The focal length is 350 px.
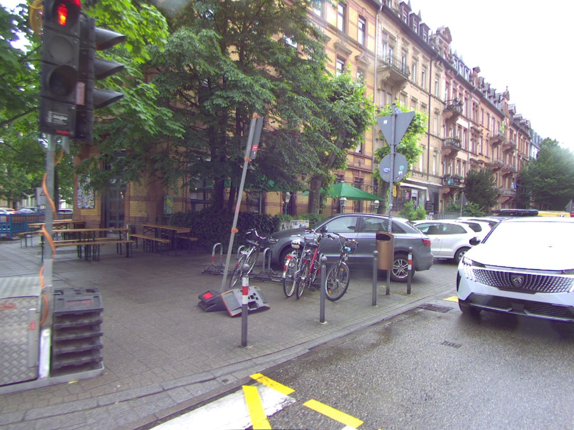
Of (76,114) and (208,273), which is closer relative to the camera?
(76,114)

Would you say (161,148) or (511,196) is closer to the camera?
(161,148)

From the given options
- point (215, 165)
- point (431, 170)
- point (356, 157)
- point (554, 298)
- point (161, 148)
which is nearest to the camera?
point (554, 298)

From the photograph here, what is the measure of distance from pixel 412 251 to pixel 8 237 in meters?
15.9

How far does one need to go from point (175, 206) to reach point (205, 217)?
3279 millimetres

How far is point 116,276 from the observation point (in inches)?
278

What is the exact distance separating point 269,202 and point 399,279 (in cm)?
1073

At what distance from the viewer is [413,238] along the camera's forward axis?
342 inches

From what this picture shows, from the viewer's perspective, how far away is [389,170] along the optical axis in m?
7.26

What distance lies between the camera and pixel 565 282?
15.3ft

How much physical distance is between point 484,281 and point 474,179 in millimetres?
34761

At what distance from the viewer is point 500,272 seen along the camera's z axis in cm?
517

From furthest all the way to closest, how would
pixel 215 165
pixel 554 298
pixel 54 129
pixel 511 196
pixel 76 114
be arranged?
pixel 511 196 > pixel 215 165 > pixel 554 298 > pixel 76 114 > pixel 54 129

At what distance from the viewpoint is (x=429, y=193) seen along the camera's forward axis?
115 feet

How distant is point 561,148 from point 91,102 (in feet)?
228

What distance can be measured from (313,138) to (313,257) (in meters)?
6.49

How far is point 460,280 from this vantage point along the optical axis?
18.5ft

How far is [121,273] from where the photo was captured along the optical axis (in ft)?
23.8

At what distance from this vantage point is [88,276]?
22.7ft

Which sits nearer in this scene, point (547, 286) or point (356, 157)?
point (547, 286)

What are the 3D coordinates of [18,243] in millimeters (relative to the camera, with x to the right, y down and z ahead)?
(-9587, 972, 12147)

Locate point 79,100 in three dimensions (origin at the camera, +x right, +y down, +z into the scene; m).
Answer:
(-1.91, -1.01, 3.17)

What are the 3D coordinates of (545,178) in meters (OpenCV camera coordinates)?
(37.79, -5.12, 53.70)
